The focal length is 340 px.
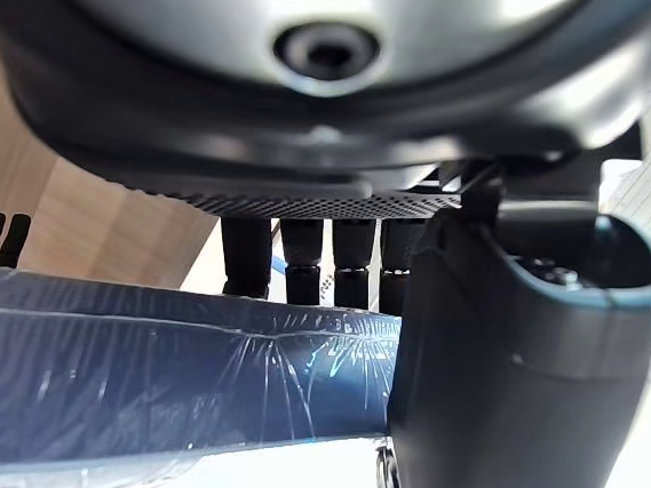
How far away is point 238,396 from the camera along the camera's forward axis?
0.243ft

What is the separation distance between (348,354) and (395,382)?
2.3 centimetres

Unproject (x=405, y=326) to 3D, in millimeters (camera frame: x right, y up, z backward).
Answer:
(16, -17, -67)

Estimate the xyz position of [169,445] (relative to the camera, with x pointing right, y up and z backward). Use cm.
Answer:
(-2.9, -3.8, -6.2)

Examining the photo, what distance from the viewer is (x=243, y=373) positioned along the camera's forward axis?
7.9 cm

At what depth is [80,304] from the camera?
79 millimetres

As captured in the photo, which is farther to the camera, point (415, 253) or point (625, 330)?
point (415, 253)

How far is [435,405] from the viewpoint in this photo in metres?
0.057

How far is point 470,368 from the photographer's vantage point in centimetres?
5.0

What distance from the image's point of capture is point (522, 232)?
50 mm

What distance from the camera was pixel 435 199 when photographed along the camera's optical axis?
0.285 feet

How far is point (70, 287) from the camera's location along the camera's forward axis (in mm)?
82

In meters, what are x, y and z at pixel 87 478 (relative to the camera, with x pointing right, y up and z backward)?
(-0.041, -0.040, -0.056)

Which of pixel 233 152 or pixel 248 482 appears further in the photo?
pixel 248 482

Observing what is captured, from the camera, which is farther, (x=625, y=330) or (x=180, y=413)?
(x=180, y=413)

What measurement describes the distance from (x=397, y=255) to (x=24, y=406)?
114mm

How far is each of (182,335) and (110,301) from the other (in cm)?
1.9

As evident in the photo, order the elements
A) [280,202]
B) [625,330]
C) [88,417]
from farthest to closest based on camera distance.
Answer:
[280,202], [88,417], [625,330]

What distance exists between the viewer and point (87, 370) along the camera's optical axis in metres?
0.068

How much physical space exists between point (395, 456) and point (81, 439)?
0.063 m

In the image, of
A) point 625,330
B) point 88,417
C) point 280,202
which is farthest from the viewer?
point 280,202

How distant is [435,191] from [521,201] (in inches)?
1.30

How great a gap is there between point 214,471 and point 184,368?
0.022 m
